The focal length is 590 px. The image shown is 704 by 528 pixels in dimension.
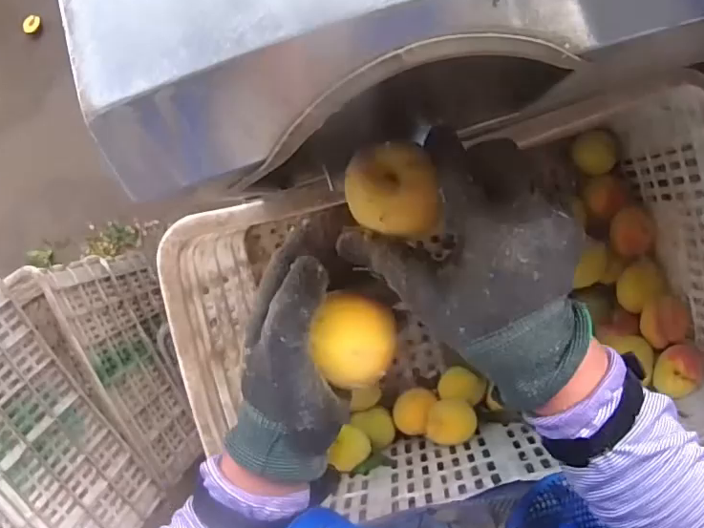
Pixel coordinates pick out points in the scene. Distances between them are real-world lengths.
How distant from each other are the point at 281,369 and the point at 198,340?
20.3 cm

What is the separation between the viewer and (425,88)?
0.355 m

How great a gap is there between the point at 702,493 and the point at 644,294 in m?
0.378

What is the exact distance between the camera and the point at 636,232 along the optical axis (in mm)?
642

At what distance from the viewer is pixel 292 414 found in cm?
32.0

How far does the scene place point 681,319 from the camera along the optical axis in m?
0.600

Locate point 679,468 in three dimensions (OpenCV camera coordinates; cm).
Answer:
(19.9, 13.0, 30.2)

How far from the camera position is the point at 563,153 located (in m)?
0.719

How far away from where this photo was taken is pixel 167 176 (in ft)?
0.687

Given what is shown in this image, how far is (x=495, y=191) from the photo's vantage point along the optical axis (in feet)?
0.917

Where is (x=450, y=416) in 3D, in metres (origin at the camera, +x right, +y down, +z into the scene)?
(0.118, 0.183, 0.674)

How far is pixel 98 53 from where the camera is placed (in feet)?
0.597

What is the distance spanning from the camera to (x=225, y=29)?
17.8cm

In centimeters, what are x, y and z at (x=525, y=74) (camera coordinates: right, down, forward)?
(11.8, -12.4, 36.5)
